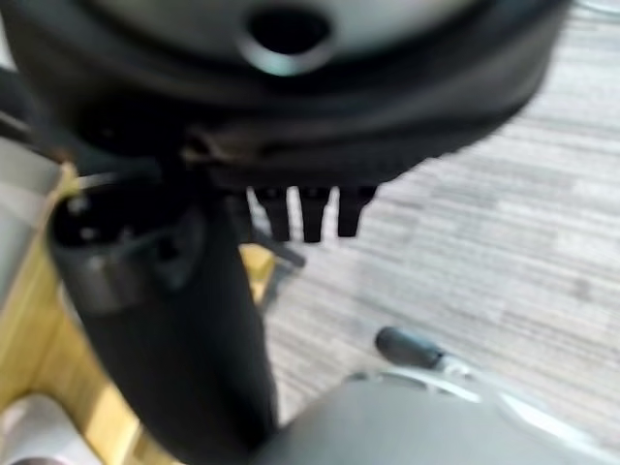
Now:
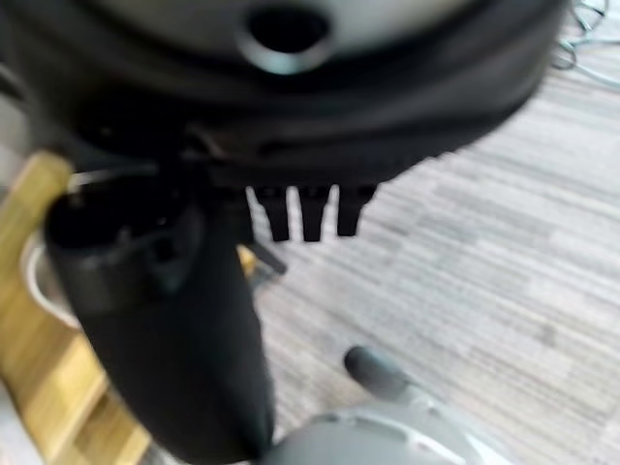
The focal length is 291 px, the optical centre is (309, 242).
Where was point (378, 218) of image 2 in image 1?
[390, 196]
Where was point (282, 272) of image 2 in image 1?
[301, 265]
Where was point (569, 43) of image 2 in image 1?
out of view
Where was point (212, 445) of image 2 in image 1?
on the gripper
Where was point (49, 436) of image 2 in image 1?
[111, 449]
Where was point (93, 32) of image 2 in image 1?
on the gripper
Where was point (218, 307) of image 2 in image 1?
on the gripper
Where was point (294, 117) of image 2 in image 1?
on the gripper
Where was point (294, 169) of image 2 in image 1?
on the gripper
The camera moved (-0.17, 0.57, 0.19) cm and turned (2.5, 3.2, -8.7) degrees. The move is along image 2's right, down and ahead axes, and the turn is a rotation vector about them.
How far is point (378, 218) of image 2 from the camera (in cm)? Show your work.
In image 1: (390, 196)
Lens distortion: small
Corrected for the turn = (390, 196) rotated by (-2.5, -3.2, 8.7) degrees = (377, 221)
Shift in y = 221 - 218 = 3 px, too small to triangulate
Depth ≈ 57.9 cm
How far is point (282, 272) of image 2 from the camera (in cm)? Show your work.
In image 1: (301, 265)
Lens distortion: small
Corrected for the turn = (301, 265) rotated by (-2.5, -3.2, 8.7) degrees = (280, 275)
Shift in y = 275 - 272 = 3 px, too small to triangulate
Depth ≈ 61.9 cm
